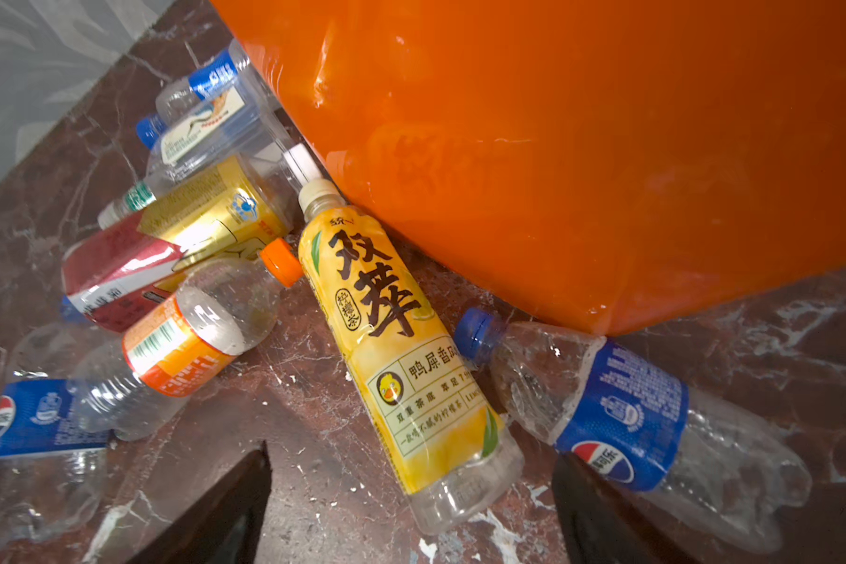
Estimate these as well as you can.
From the wrist camera's view, if the gripper slides left, is it moving toward or away from the blue-labelled bottle seen at (661, 437)?
Away from.
From the camera's view, which side of the gripper, left or right, is the same side the blue-labelled bottle seen at (661, 437) is on?
Right.
